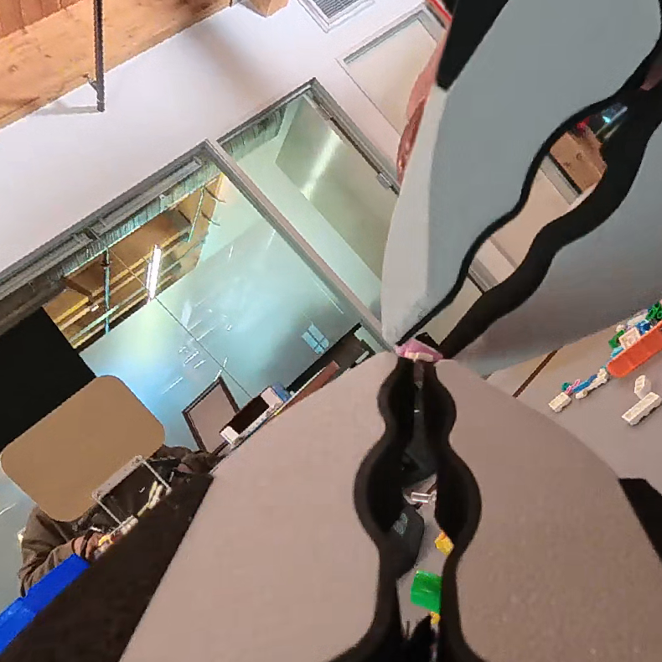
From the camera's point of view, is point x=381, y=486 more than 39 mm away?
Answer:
Yes
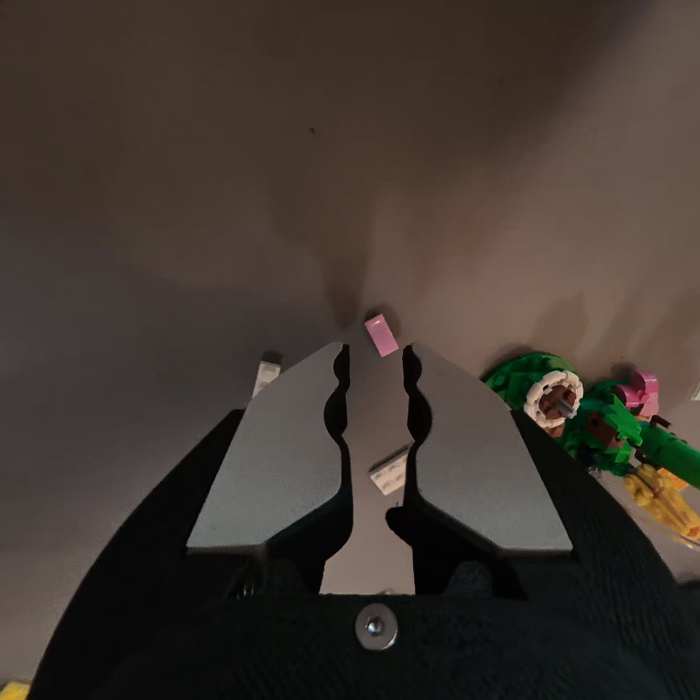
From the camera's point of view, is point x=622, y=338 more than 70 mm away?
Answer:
Yes
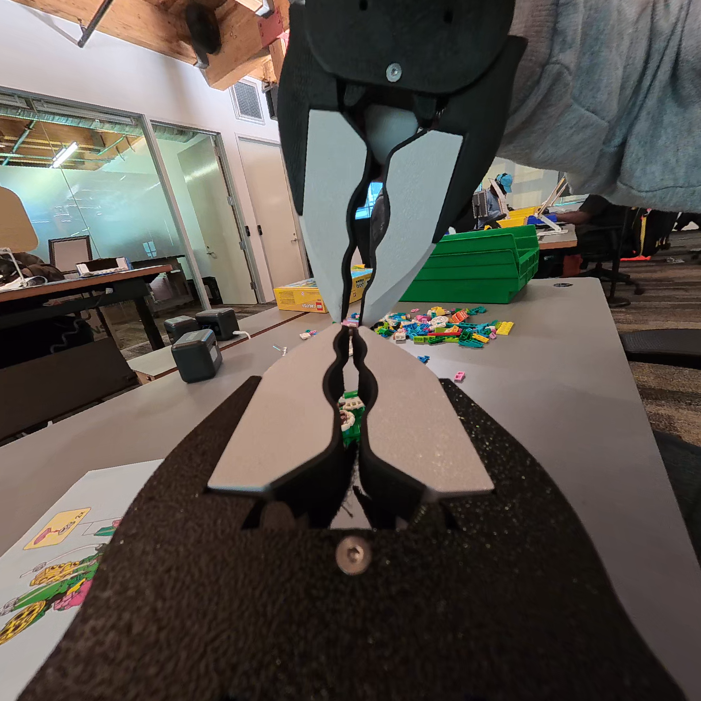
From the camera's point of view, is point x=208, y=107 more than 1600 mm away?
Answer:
Yes
